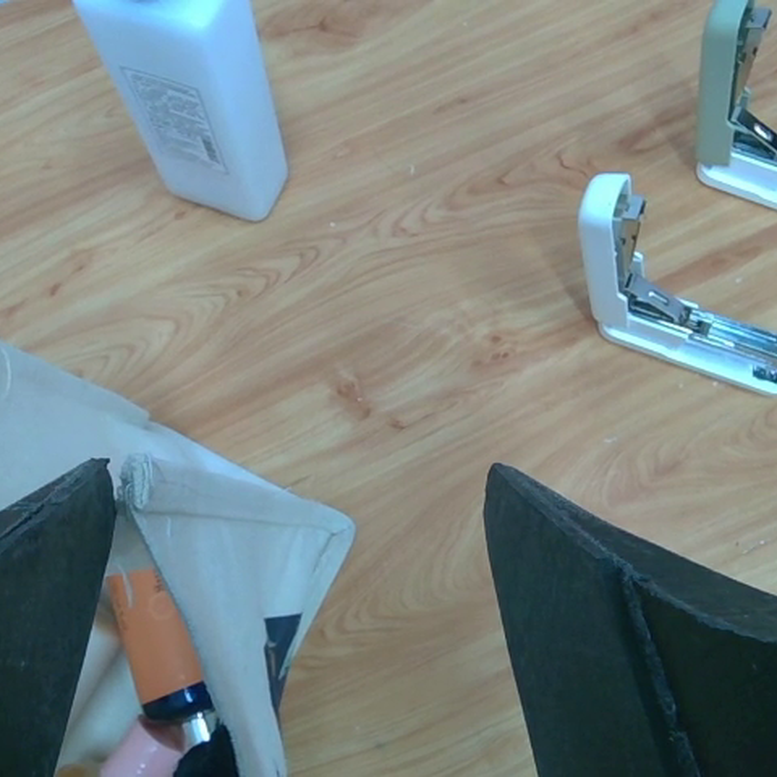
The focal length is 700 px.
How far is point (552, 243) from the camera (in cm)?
42.9
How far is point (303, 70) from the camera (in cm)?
49.3
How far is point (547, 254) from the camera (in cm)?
42.7
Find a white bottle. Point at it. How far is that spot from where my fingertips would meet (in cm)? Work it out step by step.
Where the fingertips would meet: at (297, 477), depth: about 14.9 cm
White bottle: at (178, 49), depth: about 32.2 cm
Forward = object depth - fingertip depth = 32.2 - 14.9 = 17.3 cm
Right of the fingertips: about -5.7 cm
Down from the fingertips: about -17.8 cm
Distance = sqrt(forward^2 + right^2 + down^2) = sqrt(17.3^2 + (-5.7)^2 + (-17.8)^2) = 25.5 cm
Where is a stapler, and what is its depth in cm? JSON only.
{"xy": [756, 165], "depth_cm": 40.3}
